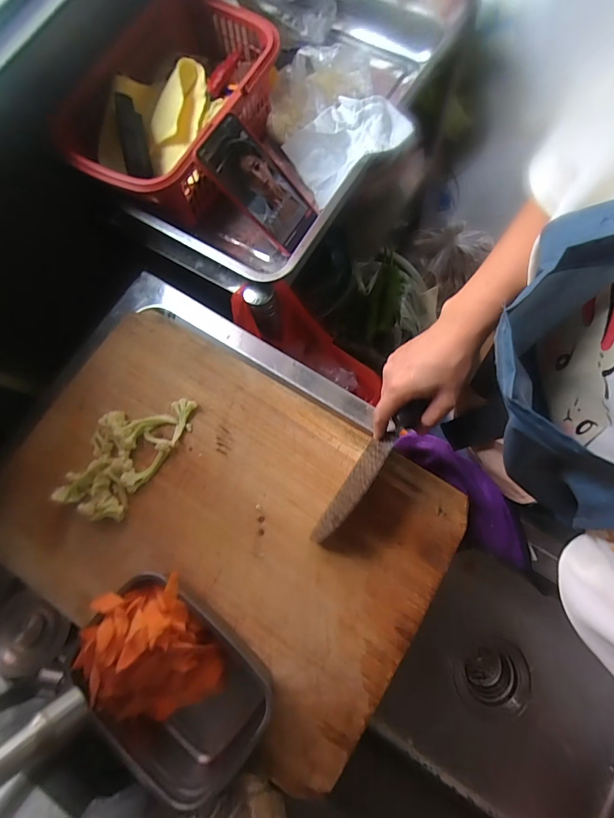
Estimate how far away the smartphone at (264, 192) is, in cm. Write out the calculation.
Edges: (212, 131), (307, 230)
True size parallel to the image plane: about 16.8 cm
Size in the image = sqrt((307 - 212)^2 + (230 - 131)^2) = 137 px
Focal length: about 400 px
Depth = focal length * true size / size in the image = 400 * 16.8 / 137 = 49.1 cm
